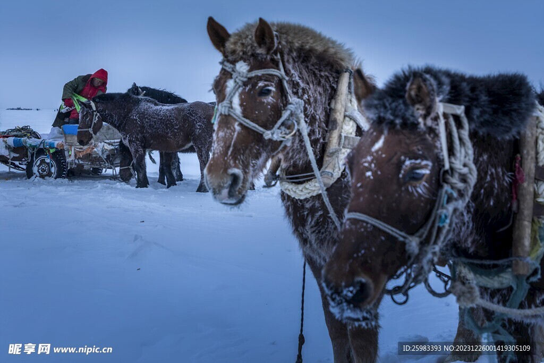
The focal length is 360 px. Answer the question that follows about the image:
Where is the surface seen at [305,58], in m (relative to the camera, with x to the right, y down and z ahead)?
(0.23, -0.85, 2.47)

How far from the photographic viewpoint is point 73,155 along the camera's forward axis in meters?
9.96

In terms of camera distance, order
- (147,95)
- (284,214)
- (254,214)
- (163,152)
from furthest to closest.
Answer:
(147,95), (163,152), (254,214), (284,214)

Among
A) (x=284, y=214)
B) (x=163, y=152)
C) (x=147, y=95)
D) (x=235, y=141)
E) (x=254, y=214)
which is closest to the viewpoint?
(x=235, y=141)

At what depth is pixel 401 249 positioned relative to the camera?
1.38 m

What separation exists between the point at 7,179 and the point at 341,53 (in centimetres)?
1114

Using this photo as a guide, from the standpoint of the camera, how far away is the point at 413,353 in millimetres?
3080

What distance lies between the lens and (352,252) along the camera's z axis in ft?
4.43

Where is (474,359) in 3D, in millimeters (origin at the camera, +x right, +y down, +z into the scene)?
(1708, 1504, 3037)

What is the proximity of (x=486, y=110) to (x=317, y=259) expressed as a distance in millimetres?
1477

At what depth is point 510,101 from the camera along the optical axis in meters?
1.49

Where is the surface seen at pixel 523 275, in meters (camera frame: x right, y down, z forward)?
(1.07, 0.40, 1.53)

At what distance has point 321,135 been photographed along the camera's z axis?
7.96 feet

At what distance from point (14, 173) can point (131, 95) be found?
5.26 metres

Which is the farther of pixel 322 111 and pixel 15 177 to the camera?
pixel 15 177

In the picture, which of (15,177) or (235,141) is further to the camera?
(15,177)

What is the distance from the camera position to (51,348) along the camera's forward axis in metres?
2.73

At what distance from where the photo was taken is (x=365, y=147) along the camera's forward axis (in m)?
1.45

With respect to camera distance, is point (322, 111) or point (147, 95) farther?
point (147, 95)

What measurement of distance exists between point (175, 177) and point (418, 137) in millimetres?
10524

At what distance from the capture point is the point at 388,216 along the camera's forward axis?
1346mm

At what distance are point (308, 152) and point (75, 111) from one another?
11.1 metres

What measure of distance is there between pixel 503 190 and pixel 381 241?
2.12 ft
